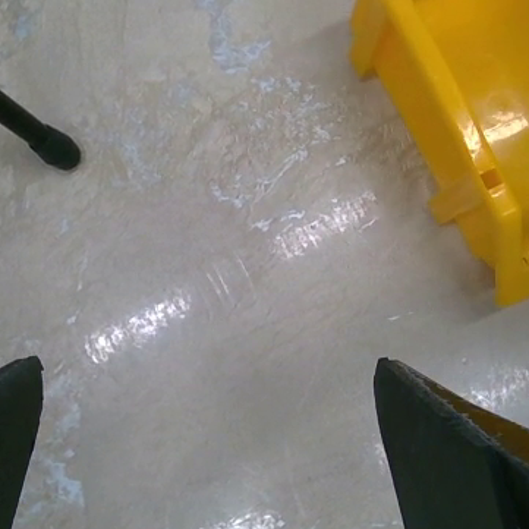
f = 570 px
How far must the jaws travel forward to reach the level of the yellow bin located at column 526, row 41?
0.212 m
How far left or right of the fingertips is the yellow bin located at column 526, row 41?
0.164 m right
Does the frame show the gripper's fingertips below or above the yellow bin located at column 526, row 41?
below
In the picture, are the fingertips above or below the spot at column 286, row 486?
above
